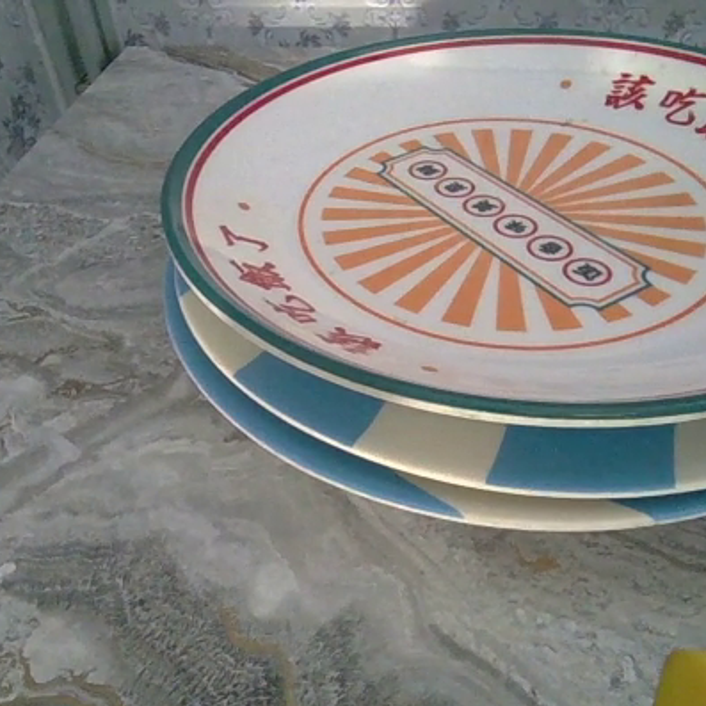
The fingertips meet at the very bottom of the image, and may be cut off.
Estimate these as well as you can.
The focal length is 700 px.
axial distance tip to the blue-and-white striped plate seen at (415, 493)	58 mm
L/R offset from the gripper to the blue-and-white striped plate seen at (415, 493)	23 mm right
